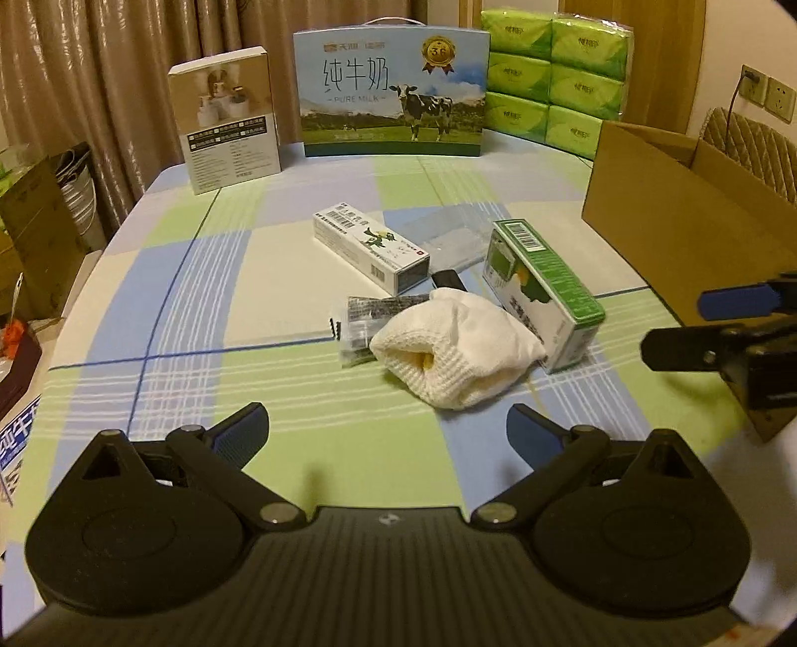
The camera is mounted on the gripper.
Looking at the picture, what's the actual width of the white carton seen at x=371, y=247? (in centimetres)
5
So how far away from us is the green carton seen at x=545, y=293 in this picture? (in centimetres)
23
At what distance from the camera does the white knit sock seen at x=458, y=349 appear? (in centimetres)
21
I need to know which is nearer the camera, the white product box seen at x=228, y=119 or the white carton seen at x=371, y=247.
white carton
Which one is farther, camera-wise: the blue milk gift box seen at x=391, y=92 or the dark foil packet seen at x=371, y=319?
blue milk gift box
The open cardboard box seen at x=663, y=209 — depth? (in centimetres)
27
